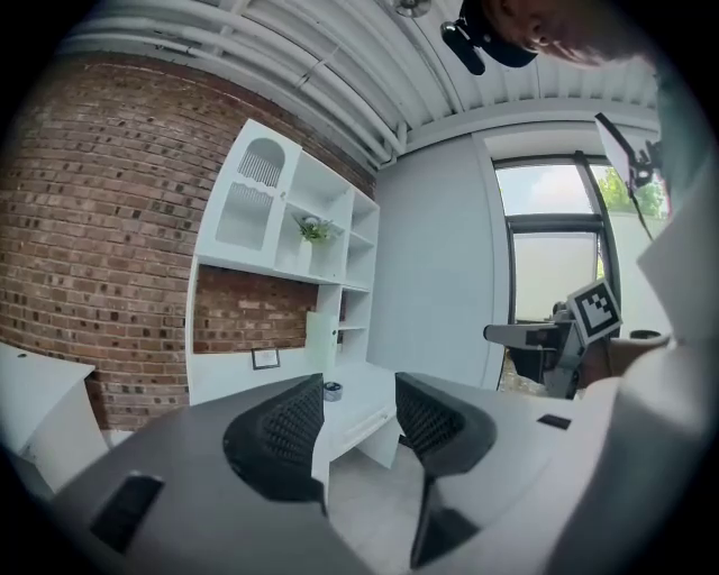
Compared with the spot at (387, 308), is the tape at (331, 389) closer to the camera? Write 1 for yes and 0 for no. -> 1
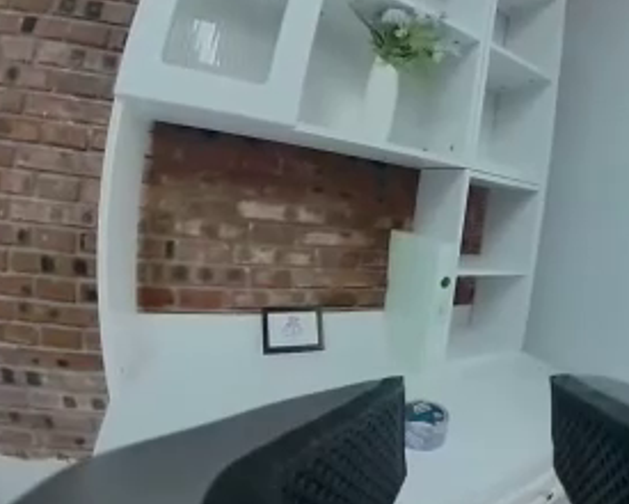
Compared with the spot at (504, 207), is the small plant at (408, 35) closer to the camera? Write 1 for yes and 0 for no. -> 1
